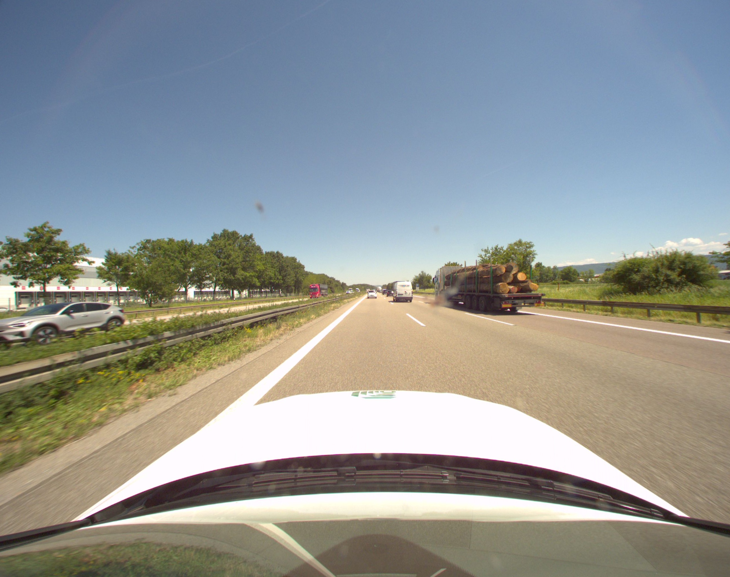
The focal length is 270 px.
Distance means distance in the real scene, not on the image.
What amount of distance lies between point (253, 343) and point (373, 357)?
3731 mm

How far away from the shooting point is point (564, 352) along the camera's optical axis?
643cm

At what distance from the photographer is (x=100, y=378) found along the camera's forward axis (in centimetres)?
421

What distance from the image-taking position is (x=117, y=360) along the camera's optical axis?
4506 millimetres

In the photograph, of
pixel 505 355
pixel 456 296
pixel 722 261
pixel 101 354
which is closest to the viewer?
pixel 101 354

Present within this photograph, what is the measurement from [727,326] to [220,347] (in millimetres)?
17074

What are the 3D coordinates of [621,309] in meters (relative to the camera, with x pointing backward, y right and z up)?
(-16.70, 15.38, -1.37)

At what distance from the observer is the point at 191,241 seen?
58986mm

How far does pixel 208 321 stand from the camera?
6.94 meters

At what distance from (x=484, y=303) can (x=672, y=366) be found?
1316 cm

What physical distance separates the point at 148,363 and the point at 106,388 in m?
1.16

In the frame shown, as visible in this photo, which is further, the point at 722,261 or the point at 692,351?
the point at 722,261

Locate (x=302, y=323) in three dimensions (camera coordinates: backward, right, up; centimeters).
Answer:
(-1259, -314, -167)

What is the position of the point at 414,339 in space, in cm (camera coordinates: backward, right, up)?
(-818, 132, -156)

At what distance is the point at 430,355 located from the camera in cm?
632

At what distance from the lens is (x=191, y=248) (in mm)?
59925

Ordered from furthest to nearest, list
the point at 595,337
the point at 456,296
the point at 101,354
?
1. the point at 456,296
2. the point at 595,337
3. the point at 101,354

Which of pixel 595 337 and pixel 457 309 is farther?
pixel 457 309

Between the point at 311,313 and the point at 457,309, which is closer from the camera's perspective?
the point at 311,313

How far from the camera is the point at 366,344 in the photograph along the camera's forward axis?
25.0 feet

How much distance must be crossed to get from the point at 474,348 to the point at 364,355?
2.82 m

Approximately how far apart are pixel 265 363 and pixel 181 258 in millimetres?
62432

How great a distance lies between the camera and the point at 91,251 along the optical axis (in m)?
35.2
